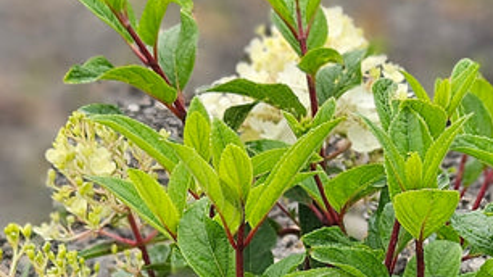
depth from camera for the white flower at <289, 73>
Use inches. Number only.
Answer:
43.7
